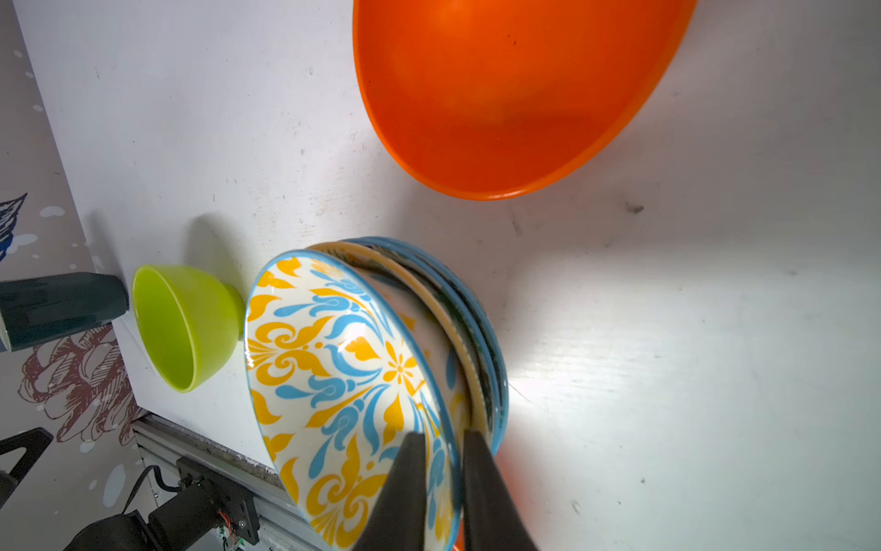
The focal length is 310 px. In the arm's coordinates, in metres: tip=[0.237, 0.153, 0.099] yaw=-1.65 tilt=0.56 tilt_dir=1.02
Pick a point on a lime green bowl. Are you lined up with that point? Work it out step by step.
Lime green bowl: pixel (188, 308)
Spot straight below the gripper: (522, 336)
Error right in the image ~ -0.255 m
Error up in the image ~ -0.011 m, ignoring height (the point only appears above the landing spot because of the viewpoint)
Image right, in the arm's axes = (cos(yaw), sin(yaw)) = (cos(-1.65), sin(-1.65)) = (-0.079, -0.997)
Image up, in the arm's axes = (-sin(yaw), cos(yaw)) = (0.997, -0.079)
Move = error right * image right + error up * image up = -0.255 * (-0.079, -0.997) + (-0.011) * (0.997, -0.079) = (0.009, 0.255) m
Target = tip + move = (0.237, 0.153) + (0.009, 0.255) = (0.246, 0.408) m
Distance to move = sqrt(0.009**2 + 0.255**2) = 0.255 m
Lined up (within 0.02 m)? 0.255 >= 0.02, so no
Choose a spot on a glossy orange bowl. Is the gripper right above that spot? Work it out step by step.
Glossy orange bowl: pixel (503, 87)
Spot straight below the gripper: (522, 336)
Error right in the image ~ -0.012 m
Error up in the image ~ 0.117 m
Image right, in the arm's axes = (cos(yaw), sin(yaw)) = (cos(-1.65), sin(-1.65)) = (-0.079, -0.997)
Image up, in the arm's axes = (-sin(yaw), cos(yaw)) = (0.997, -0.079)
Move = error right * image right + error up * image up = -0.012 * (-0.079, -0.997) + 0.117 * (0.997, -0.079) = (0.118, 0.003) m
Target = tip + move = (0.237, 0.153) + (0.118, 0.003) = (0.355, 0.156) m
Distance to move = sqrt(0.118**2 + 0.003**2) = 0.118 m
Lined up (within 0.02 m)? 0.118 >= 0.02, so no
